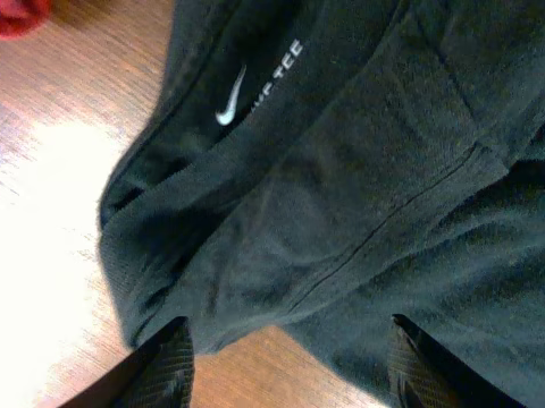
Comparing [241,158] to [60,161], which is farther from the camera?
[60,161]

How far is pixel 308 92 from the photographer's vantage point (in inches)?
4.25

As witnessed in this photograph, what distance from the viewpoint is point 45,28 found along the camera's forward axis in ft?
0.44

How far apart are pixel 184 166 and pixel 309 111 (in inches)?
1.76

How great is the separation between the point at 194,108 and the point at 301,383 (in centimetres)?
11.5

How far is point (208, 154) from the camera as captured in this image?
0.395ft

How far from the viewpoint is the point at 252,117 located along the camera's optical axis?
114mm

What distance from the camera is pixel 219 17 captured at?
0.11 meters

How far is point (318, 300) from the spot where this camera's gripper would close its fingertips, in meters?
0.03

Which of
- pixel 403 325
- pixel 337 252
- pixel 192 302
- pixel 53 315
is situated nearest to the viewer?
pixel 403 325

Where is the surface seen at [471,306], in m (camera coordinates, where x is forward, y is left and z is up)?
(0.115, -0.065, -0.033)

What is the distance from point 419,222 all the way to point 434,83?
0.04 m

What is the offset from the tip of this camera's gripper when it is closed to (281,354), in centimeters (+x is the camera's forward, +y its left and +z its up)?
(5.4, 0.1, -2.7)

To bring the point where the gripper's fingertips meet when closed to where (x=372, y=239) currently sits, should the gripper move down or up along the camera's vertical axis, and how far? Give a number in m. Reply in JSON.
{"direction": "up", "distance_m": 0.024}

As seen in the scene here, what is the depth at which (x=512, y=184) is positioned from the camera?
0.333 feet

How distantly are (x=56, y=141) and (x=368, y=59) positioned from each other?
122 millimetres

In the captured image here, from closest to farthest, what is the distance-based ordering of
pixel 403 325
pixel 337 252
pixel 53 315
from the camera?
pixel 403 325 < pixel 337 252 < pixel 53 315

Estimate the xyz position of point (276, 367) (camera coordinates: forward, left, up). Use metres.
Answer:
(0.152, -0.002, -0.068)

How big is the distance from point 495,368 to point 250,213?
100mm

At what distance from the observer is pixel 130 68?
131 millimetres

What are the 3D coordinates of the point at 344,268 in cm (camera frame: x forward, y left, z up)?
(11.0, -2.2, -1.9)

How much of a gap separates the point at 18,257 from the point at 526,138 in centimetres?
20.2

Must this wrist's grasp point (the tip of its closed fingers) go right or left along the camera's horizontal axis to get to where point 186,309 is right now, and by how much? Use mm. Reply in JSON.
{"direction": "left", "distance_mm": 35}

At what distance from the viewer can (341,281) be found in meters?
0.11

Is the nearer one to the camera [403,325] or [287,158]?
[403,325]

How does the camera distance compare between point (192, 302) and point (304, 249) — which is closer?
point (304, 249)

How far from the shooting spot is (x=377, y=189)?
3.95 inches
